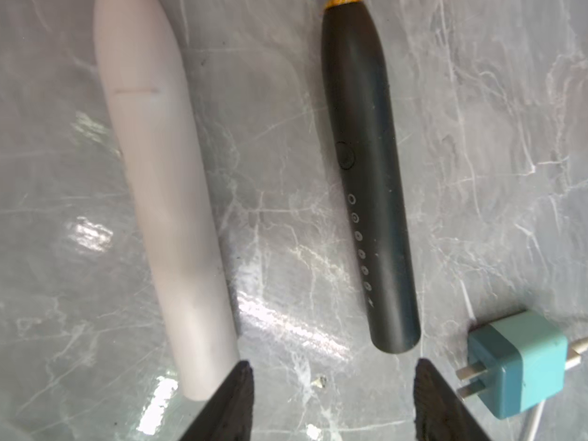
The gripper stays where it is. In which sideways direction in the picture should the teal charger near (516,348) be moved to line up with it?
left
In the image, is the teal charger near (516,348) up or down from the electric toothbrush near (137,51)?
down
Depth relative to the camera, the electric toothbrush near (137,51) vs the teal charger near (516,348): closer or farther?
closer
Moving the black toothbrush handle near (356,84) so it sits at the teal charger near (516,348): farther from the camera, or closer to the camera?
farther
Across the image, toward the black toothbrush handle near (356,84), which way does the teal charger near (516,348) need to go? Left or right?
left
Which horizontal direction in the frame leads the electric toothbrush near (137,51) to the black toothbrush handle near (356,84)?
right
